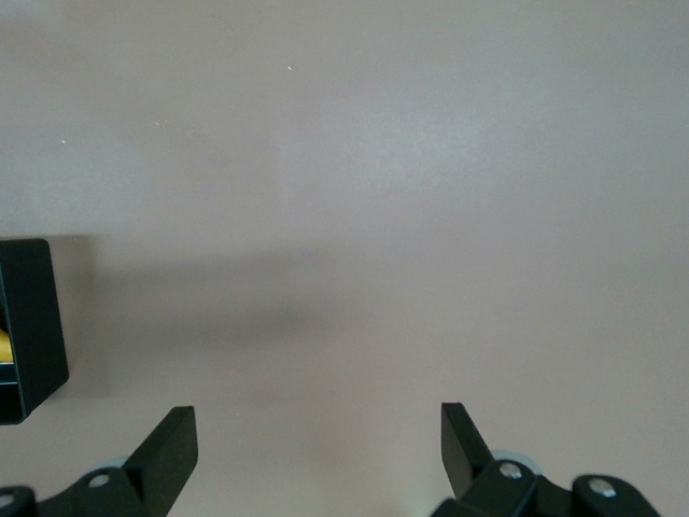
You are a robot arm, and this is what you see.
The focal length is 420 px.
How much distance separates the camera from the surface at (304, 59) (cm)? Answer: It's 56.6 centimetres away.
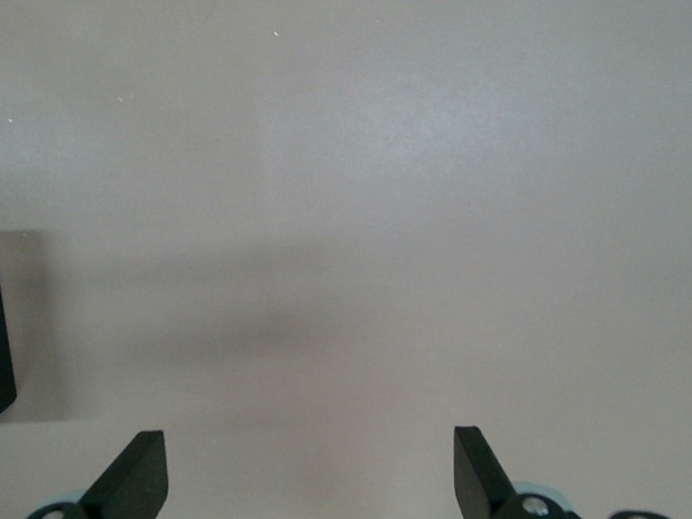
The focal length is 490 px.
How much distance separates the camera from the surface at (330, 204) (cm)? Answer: It's 59.8 centimetres away.
